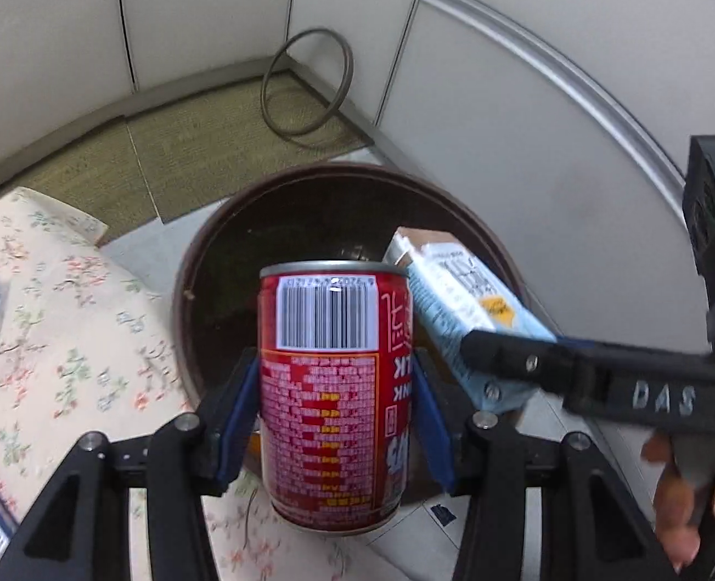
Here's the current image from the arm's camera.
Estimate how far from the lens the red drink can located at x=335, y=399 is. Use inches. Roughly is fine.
3 in

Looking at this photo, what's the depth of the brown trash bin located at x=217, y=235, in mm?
215 mm

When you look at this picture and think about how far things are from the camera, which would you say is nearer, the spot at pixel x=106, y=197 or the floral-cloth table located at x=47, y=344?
the floral-cloth table located at x=47, y=344

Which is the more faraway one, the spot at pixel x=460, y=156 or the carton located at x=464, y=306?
the spot at pixel x=460, y=156

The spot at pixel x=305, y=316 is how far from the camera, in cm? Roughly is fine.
9 cm

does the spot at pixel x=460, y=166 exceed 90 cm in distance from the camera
no

